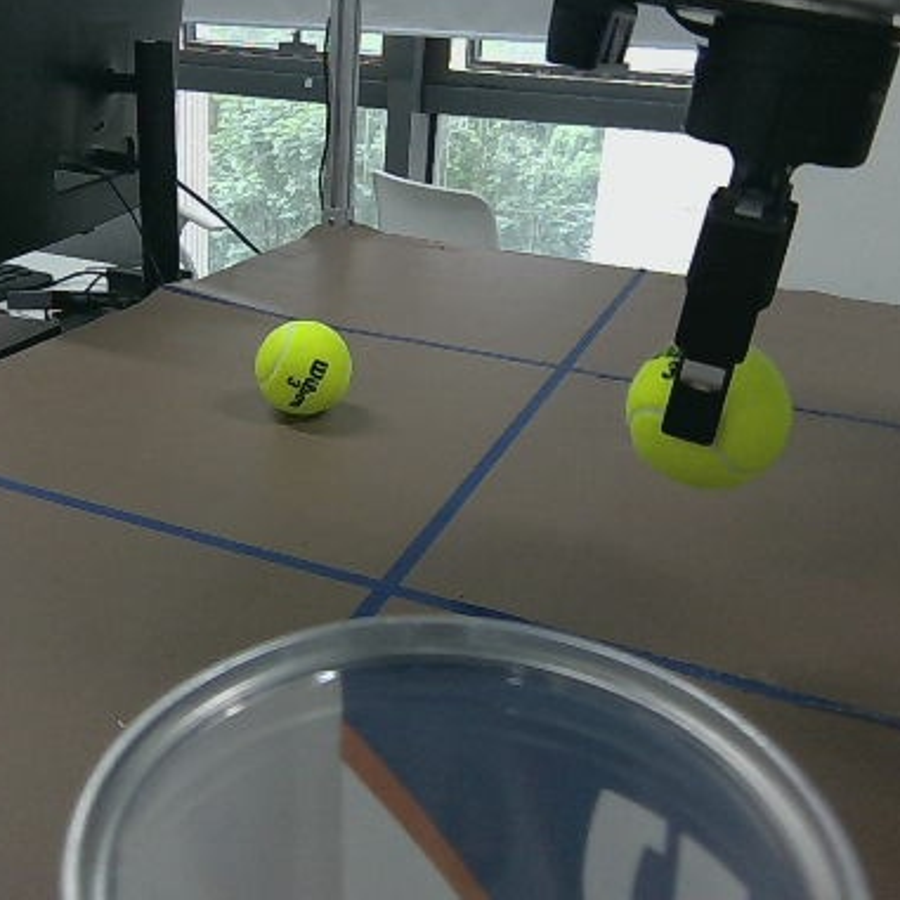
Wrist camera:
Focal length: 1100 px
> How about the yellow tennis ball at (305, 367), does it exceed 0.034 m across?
yes
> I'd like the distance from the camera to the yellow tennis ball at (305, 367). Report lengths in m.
0.758 m
